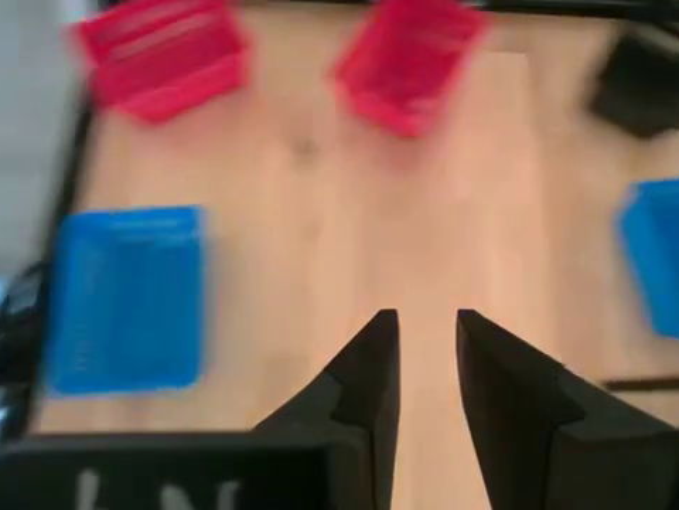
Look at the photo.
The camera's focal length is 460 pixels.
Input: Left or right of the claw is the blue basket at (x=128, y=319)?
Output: Left
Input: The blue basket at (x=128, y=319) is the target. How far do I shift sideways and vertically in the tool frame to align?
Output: 9.7 in left, then 5.9 in down
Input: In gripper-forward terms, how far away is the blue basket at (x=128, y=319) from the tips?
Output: Approximately 10.9 in
